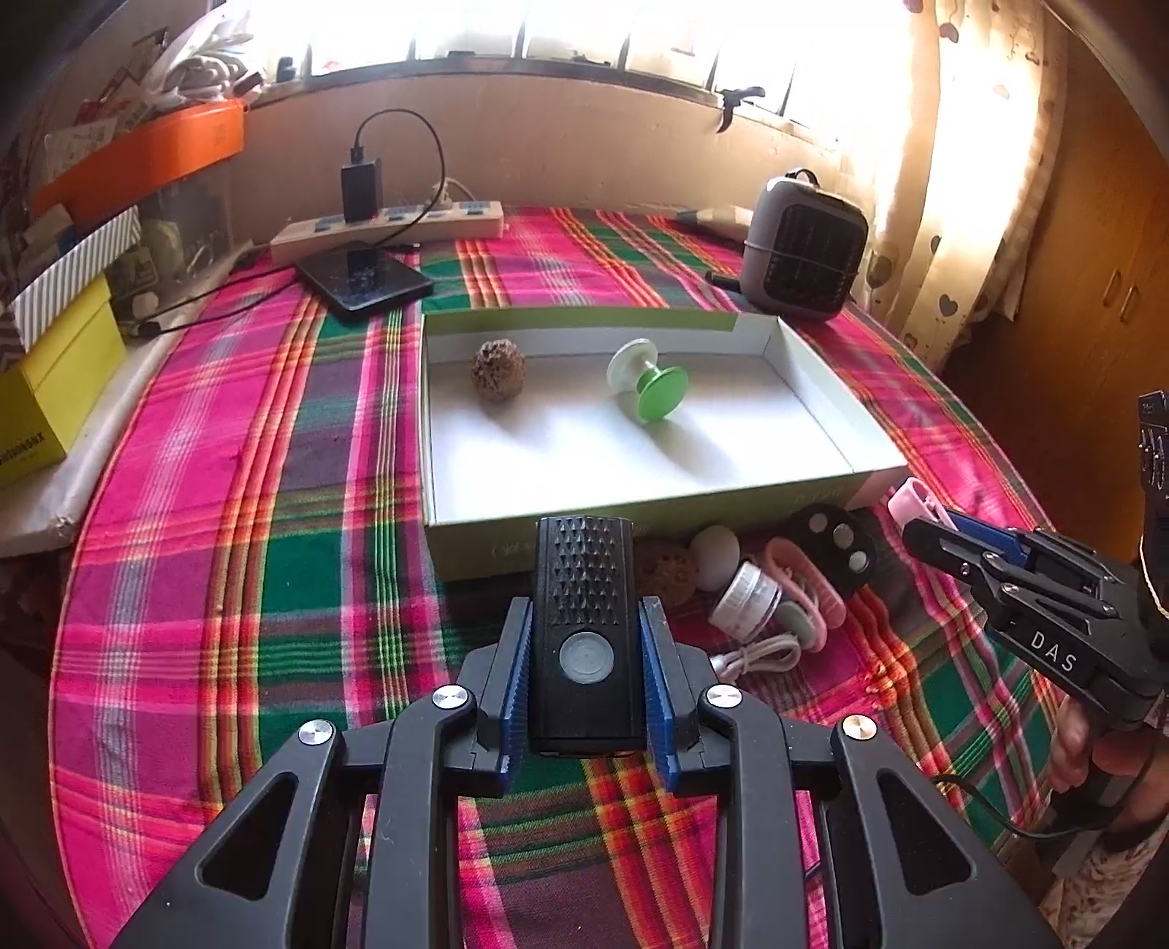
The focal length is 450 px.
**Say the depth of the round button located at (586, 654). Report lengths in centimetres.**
10.2 cm

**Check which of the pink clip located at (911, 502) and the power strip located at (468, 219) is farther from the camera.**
the power strip

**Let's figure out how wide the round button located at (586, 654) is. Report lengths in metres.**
0.013 m

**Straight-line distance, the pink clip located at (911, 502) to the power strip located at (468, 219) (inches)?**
17.5 in

